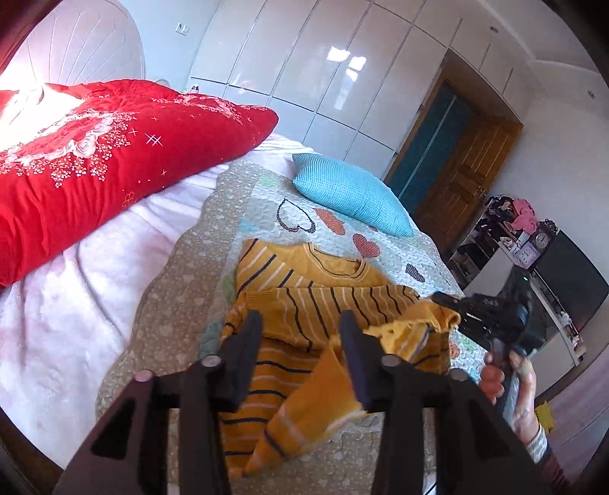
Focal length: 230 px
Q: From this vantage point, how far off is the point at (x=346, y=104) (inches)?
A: 68.1in
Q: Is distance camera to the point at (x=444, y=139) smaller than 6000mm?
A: yep
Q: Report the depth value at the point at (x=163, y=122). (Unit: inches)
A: 15.1in
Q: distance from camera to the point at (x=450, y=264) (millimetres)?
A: 2271mm
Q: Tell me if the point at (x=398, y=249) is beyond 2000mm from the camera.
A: nope
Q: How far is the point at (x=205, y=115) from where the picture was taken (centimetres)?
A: 52.6cm
